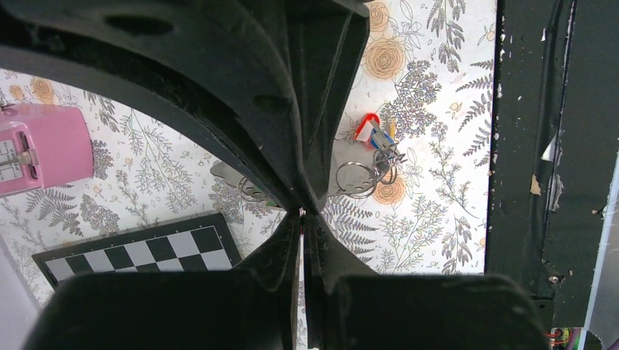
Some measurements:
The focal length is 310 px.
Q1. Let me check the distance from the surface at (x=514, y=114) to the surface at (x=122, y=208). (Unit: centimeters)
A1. 50.1 cm.

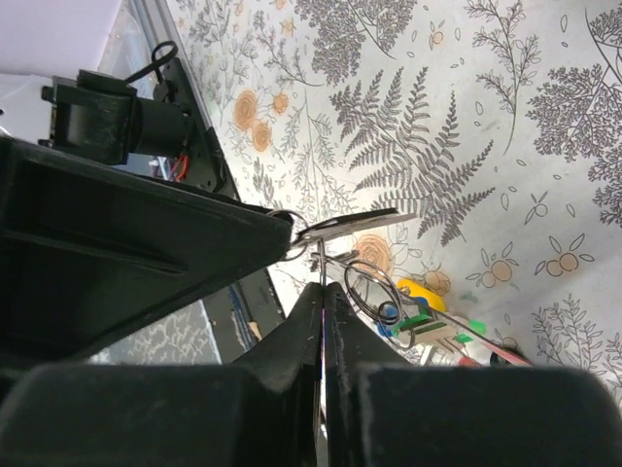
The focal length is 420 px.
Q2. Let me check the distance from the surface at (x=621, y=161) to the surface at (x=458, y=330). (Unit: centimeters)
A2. 13.1 cm.

